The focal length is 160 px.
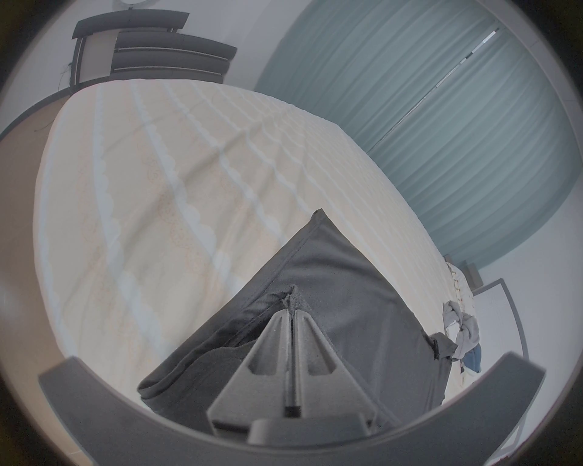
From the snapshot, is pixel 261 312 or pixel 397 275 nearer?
pixel 261 312

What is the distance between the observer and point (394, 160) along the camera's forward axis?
3.897 ft

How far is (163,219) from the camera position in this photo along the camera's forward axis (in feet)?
0.385

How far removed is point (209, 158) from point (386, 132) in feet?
5.127

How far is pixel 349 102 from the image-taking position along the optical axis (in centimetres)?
117.1

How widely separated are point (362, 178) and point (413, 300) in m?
0.427

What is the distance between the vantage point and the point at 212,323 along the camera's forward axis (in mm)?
100

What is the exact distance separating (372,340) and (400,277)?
0.686 feet

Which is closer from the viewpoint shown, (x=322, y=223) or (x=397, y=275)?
(x=322, y=223)

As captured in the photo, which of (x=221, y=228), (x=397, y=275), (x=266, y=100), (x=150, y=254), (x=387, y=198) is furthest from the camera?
(x=387, y=198)

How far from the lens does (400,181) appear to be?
1.228 m

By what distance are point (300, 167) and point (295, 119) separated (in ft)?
1.126

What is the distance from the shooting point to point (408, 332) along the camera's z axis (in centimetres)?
20.6

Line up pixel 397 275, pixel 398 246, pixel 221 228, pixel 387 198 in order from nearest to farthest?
pixel 221 228
pixel 397 275
pixel 398 246
pixel 387 198

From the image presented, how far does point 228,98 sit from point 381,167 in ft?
4.635

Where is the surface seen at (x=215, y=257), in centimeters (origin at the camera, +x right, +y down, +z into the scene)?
(-6.7, 2.1, 13.2)

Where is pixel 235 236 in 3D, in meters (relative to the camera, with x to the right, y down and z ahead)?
(-0.056, 0.003, 0.153)

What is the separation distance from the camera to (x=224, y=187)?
17.6cm

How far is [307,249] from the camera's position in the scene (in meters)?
0.186

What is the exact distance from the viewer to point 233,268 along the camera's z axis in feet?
0.446

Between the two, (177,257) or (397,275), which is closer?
(177,257)

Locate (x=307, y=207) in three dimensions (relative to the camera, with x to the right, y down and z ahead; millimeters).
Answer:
(26, -41, 245)

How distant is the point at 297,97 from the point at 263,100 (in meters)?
1.417
